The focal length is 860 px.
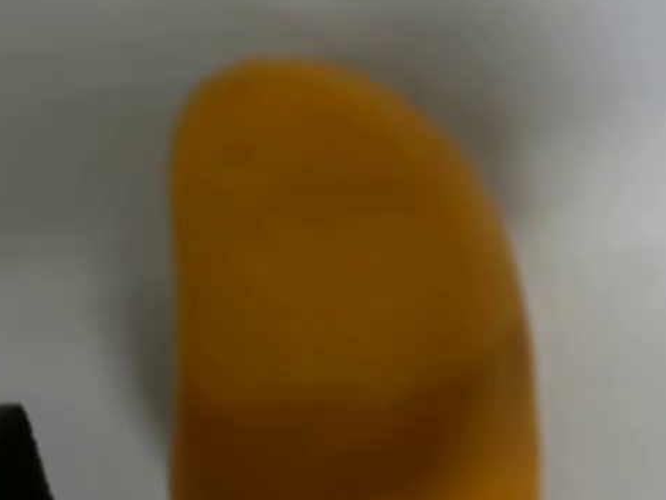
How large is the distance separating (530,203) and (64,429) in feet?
0.360

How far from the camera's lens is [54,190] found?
177mm

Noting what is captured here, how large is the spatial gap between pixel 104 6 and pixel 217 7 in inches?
0.83

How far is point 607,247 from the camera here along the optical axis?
17.2cm

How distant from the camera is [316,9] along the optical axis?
0.161 metres

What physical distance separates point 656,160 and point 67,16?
0.380 feet

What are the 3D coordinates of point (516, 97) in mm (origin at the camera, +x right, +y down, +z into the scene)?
(35, -29, 163)

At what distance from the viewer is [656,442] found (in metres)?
0.180

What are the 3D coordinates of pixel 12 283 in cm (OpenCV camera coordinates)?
(-6.6, 0.7, 18.2)

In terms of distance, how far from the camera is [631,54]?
159 mm

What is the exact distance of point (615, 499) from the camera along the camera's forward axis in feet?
0.600

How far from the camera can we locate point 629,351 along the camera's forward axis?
0.576 ft

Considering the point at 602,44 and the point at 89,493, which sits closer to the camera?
the point at 602,44

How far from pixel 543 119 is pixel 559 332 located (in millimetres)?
44

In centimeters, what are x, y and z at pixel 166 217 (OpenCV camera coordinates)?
(-3.4, -0.7, 17.9)

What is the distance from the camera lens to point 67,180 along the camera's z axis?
176mm

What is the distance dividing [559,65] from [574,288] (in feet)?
0.146

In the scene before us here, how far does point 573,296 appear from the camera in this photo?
0.173m

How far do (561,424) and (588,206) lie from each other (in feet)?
0.153
